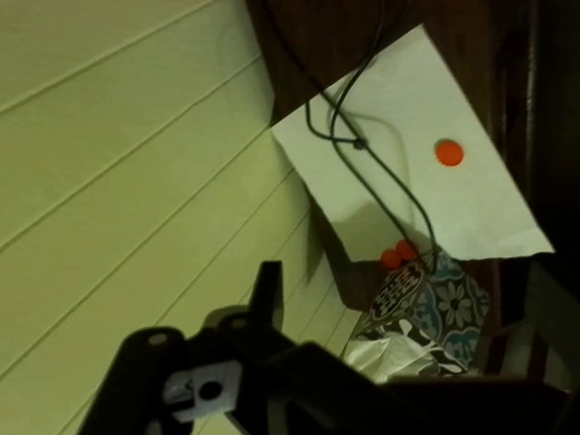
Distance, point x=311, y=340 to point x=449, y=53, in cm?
approx. 50.7 cm

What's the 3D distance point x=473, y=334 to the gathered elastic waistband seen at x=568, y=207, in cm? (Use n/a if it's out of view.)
n/a

